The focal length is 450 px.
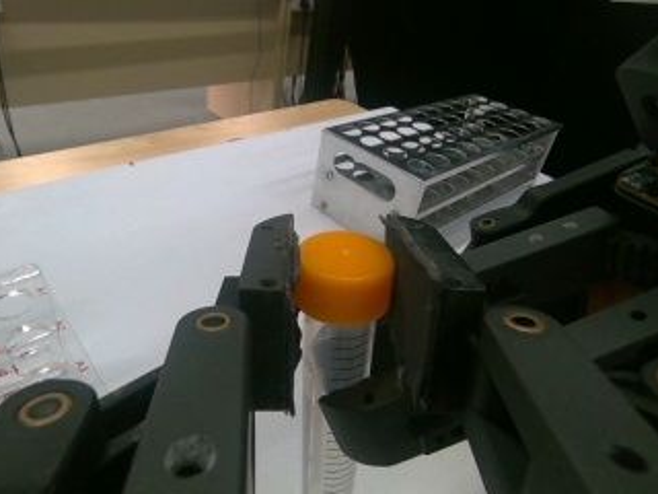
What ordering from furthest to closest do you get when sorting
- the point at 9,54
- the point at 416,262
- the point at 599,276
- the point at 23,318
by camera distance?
the point at 9,54
the point at 23,318
the point at 599,276
the point at 416,262

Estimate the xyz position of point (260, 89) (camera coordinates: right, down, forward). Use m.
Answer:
(-0.278, -0.632, 1.774)

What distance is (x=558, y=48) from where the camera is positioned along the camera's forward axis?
1.017 metres

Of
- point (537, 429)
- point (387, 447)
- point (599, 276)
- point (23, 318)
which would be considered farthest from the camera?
point (23, 318)

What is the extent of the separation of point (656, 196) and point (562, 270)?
0.029 m

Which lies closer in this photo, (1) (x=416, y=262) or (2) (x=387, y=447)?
(1) (x=416, y=262)

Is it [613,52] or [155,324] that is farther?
[613,52]

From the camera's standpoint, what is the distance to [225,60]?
5.312ft

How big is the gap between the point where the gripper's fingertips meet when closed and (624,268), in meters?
0.081

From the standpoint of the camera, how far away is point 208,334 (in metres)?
0.066

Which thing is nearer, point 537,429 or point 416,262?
point 537,429

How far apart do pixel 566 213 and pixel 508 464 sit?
10.0 centimetres

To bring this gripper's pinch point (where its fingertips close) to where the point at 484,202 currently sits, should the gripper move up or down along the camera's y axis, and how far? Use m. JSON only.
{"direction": "up", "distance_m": 0.043}

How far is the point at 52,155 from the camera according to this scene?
1.474ft

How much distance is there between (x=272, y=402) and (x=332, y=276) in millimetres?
25

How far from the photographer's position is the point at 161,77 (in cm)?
150.6

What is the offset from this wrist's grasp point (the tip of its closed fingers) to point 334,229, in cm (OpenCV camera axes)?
(0.3, -1.7, 27.3)

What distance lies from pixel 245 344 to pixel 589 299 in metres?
0.122

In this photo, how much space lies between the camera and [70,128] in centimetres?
192.0

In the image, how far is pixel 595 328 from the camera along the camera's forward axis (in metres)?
0.097

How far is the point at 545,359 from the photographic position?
6.4 cm

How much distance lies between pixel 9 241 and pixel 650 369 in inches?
14.37

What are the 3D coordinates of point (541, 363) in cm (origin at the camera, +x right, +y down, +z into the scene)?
(2.9, 1.6, 6.4)

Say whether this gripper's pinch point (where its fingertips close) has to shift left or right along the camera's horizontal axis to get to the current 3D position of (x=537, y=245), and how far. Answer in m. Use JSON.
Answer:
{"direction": "right", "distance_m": 0.058}

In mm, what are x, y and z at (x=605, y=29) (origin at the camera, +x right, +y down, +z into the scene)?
(551, -434, 933)

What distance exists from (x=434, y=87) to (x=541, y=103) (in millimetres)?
325

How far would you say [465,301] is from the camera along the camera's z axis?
0.076m
